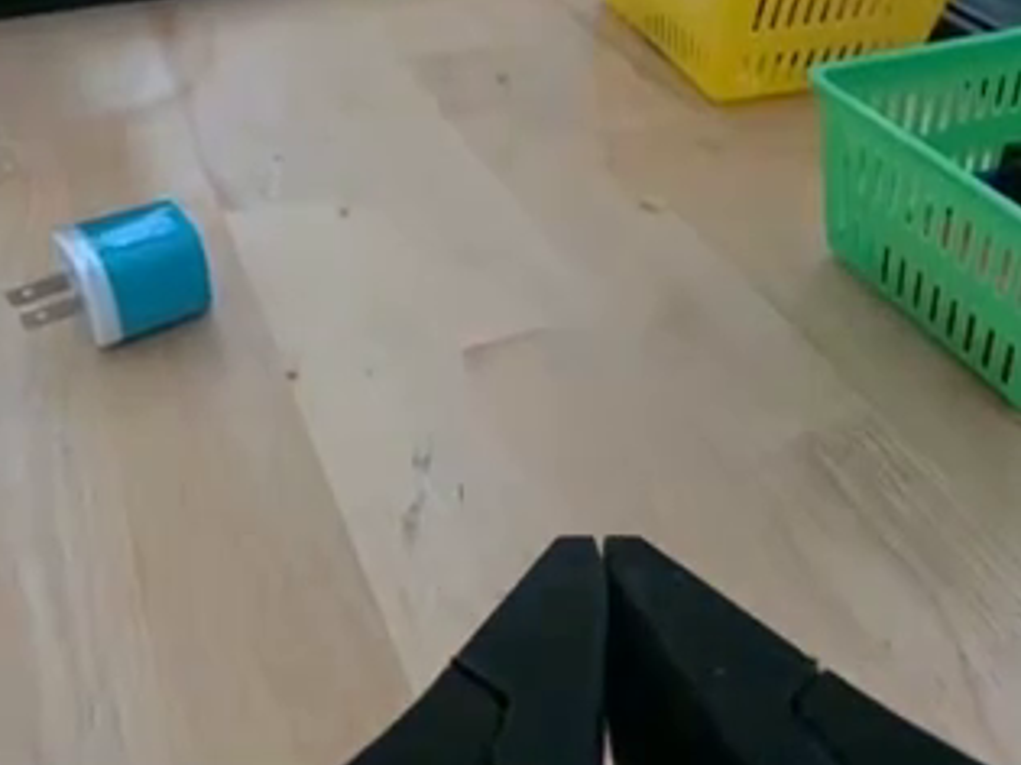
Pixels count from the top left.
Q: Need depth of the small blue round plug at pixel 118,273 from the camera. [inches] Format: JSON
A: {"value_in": 11.1}
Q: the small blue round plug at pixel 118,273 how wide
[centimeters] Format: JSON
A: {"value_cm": 3.6}
